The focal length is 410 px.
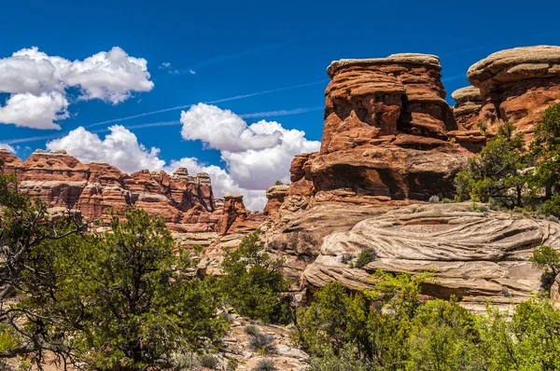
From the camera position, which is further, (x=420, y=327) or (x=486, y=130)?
(x=486, y=130)

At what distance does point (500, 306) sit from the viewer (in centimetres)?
1903

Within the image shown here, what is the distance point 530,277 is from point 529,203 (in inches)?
424

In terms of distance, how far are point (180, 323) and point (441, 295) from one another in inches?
614

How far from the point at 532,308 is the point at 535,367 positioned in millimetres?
2253

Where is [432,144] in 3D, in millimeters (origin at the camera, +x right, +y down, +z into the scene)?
(14748, -3924, 39438)

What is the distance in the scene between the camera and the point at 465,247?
76.3 ft

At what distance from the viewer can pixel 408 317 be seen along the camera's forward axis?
18.2m

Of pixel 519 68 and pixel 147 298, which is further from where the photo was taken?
pixel 519 68

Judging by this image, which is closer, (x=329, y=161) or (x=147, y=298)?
(x=147, y=298)

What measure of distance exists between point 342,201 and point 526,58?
75.8 ft

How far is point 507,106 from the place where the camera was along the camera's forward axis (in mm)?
41344

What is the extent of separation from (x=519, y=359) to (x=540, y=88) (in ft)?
130

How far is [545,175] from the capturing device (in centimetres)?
2742

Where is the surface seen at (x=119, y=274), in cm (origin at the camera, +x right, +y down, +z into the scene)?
(-428, 237, 1085)

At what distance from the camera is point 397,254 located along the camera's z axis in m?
24.2

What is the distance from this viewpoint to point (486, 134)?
41969mm

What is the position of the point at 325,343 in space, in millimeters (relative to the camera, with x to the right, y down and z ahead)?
(1882, 6578, 16969)

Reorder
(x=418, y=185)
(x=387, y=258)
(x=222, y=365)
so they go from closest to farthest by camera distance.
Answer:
(x=222, y=365), (x=387, y=258), (x=418, y=185)

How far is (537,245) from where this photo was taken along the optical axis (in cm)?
2241

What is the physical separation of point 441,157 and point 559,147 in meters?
11.2

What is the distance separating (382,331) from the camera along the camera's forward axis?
16.7 meters

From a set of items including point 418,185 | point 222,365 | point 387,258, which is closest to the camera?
point 222,365
